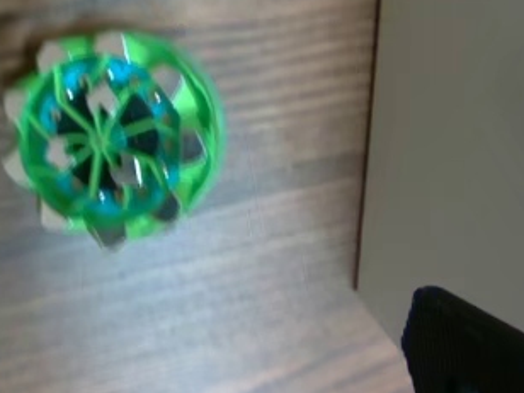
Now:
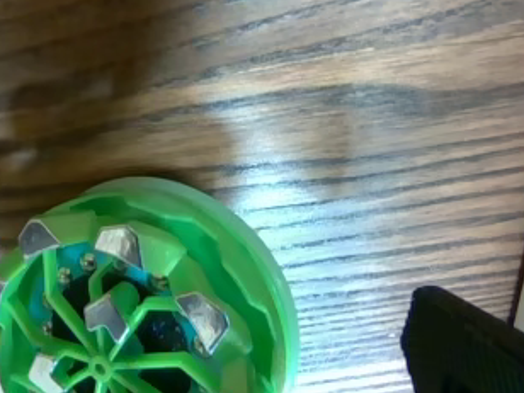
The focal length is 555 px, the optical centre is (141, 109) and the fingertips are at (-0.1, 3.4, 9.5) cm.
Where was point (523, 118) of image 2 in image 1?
out of view
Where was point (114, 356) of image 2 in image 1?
[108, 129]
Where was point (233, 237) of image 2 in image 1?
[179, 54]
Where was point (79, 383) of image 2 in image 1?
[80, 162]
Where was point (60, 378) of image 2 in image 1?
[69, 152]
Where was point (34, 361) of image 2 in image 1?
[48, 147]
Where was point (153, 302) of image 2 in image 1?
[134, 88]
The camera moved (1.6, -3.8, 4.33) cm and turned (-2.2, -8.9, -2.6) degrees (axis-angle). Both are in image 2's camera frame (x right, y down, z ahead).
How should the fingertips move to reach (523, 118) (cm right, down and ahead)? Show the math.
Match in image 1: out of view, so can't triangulate
Depth ≈ 10.4 cm
Right of the camera = (x − centre x) × depth ÷ focal length = (523 − 141) × 10.4 ÷ 555 = 7.2 cm
Down from the camera = (y − centre y) × depth ÷ focal length = (118 − 109) × 10.4 ÷ 555 = 0.2 cm
From the fingertips = (right, down, depth) − fingertips = (7.2, 0.2, 10.4) − (-0.1, 3.4, 9.5) = (7.3, -3.2, 0.9) cm
Would closing now pinch that exact spot? no
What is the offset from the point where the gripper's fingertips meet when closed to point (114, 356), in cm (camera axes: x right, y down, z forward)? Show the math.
Match in image 1: (108, 129)
Lens distortion: small
Corrected for the turn = (108, 129) rotated by (2.2, 8.9, 2.6) degrees = (194, 108)
Disparity in y = 108 − 356 = -248 px
Pixels from centre = 108 − 109 = -1 px
Depth = (focal length × move down − pixels from centre × move ahead) ÷ disparity = (555 × (-3.8) − (-1) × 4.33) ÷ (-248) = (-2109 − (-4.33)) ÷ (-248) = -2104.67 ÷ (-248) = 8.5 cm
Right of the camera = (x − centre x) × depth ÷ focal length = (114 − 141) × 8.5 ÷ 555 = -0.4 cm
Down from the camera = (y − centre y) × depth ÷ focal length = (356 − 109) × 8.5 ÷ 555 = 3.8 cm
From the fingertips = (right, down, depth) − fingertips = (-0.4, 3.8, 8.5) − (-0.1, 3.4, 9.5) = (-0.3, 0.4, -1.0) cm
Would closing now pinch that exact spot? yes
